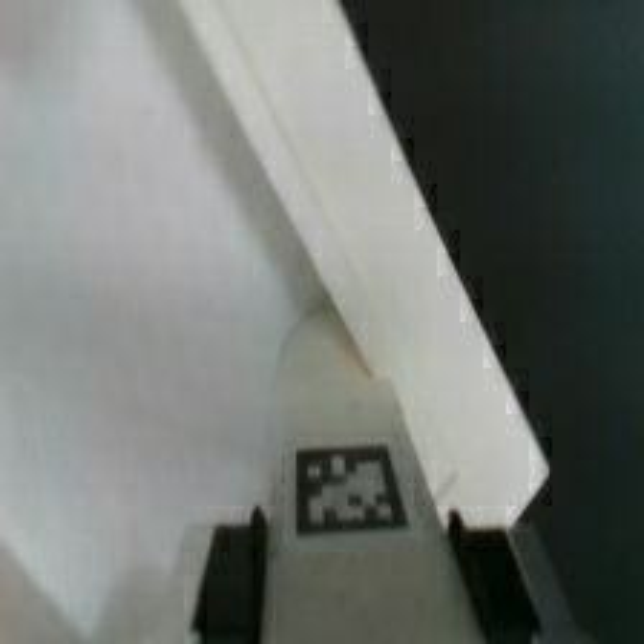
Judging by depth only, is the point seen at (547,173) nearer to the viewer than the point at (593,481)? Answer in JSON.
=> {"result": true}
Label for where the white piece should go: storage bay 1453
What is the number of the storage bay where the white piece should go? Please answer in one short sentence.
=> The white piece should go to storage bay 1453.
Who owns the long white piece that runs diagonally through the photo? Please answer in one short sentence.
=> The photo does not show who owns it, so I cannot tell.
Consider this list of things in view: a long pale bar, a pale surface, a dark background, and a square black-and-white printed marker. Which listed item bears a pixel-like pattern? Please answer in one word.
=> Marker
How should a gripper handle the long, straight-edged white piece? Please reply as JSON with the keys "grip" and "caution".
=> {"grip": "Close gently across two opposite long sides", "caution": "Avoid scraping the edges and corners"}
